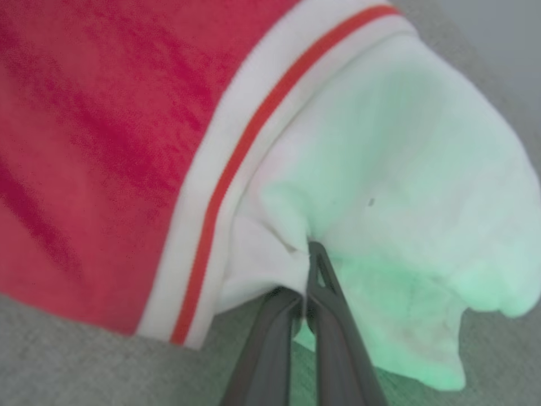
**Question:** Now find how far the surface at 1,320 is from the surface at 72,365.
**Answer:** 2.9 cm

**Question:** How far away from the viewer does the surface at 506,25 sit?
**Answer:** 19.8 cm

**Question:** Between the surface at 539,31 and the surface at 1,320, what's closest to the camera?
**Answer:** the surface at 1,320

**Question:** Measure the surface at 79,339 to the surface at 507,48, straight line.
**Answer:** 34.2 cm

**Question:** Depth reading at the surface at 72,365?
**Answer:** 10.1 cm

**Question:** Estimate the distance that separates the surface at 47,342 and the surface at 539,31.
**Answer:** 35.0 cm

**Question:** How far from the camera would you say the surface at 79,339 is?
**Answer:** 10.3 cm

